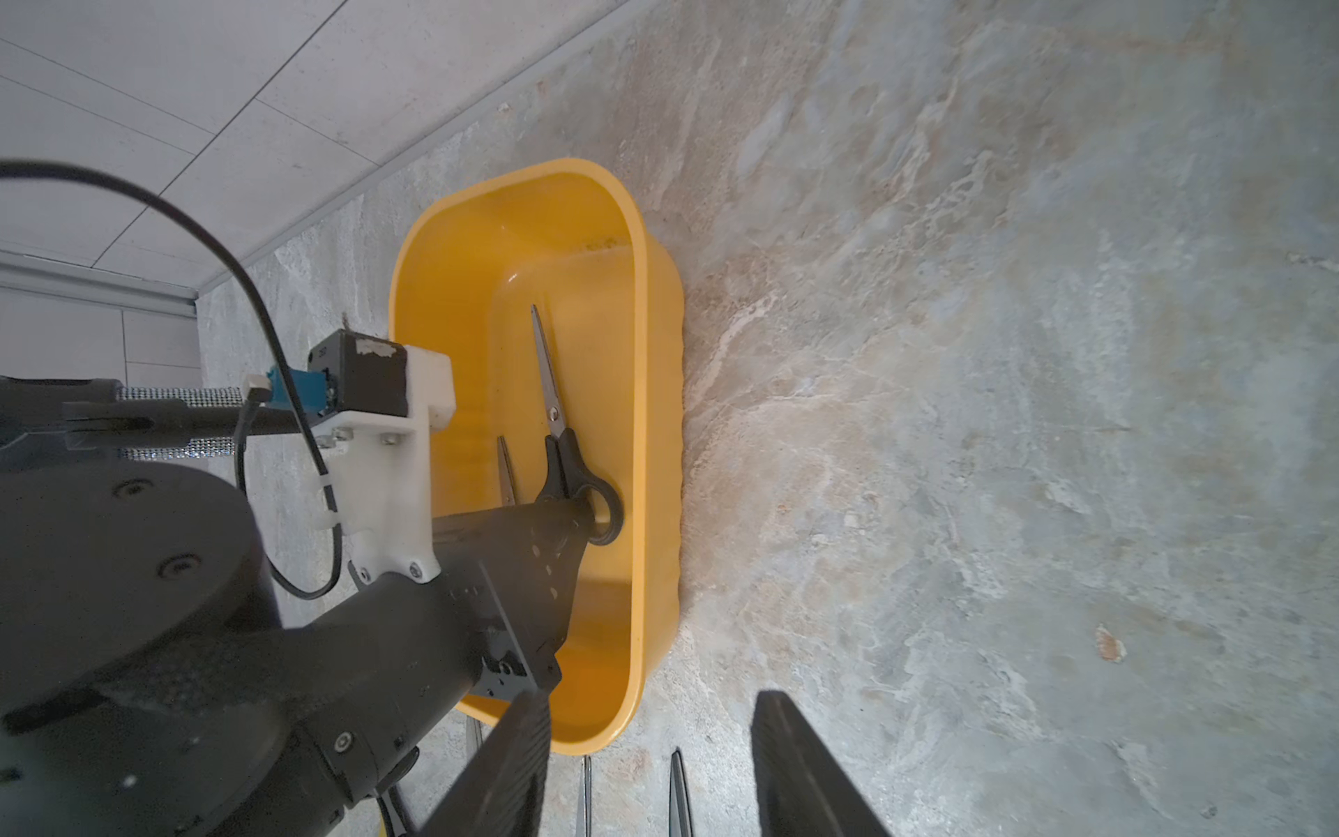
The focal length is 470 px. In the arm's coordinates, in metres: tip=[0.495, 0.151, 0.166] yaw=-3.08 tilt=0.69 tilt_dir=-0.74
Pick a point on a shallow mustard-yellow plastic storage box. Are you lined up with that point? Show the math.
Shallow mustard-yellow plastic storage box: at (541, 236)
Going straight down, the gripper lands at: (808, 561)
Gap right in the image ≈ -0.141 m
Gap up in the image ≈ 0.163 m
Image right, in the arm's axes = (cos(yaw), sin(yaw)) = (cos(-3.08), sin(-3.08)) = (-0.998, -0.062)
Image up, in the arm's axes = (-sin(yaw), cos(yaw)) = (0.062, -0.998)
Move = gap right × image right + gap up × image up = -0.141 × (-0.998, -0.062) + 0.163 × (0.062, -0.998) = (0.151, -0.154) m
Goal = tip + move = (0.495, 0.151) + (0.151, -0.154) = (0.646, -0.003) m
Length of the move = √(0.151² + (-0.154)²) = 0.216 m
Lined up (within 0.02 m)? 0.216 ≥ 0.02, so no
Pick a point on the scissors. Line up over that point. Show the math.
Scissors: at (569, 480)
Going straight down, the gripper lands at: (808, 561)
Gap right in the image ≈ -0.127 m
Gap up in the image ≈ 0.033 m
Image right, in the arm's axes = (cos(yaw), sin(yaw)) = (cos(-3.08), sin(-3.08)) = (-0.998, -0.062)
Image up, in the arm's axes = (-sin(yaw), cos(yaw)) = (0.062, -0.998)
Move = gap right × image right + gap up × image up = -0.127 × (-0.998, -0.062) + 0.033 × (0.062, -0.998) = (0.129, -0.025) m
Goal = tip + move = (0.495, 0.151) + (0.129, -0.025) = (0.624, 0.126) m
Length of the move = √(0.129² + (-0.025)²) = 0.131 m
Lined up before the move (within 0.02 m)? 0.131 ≥ 0.02, so no
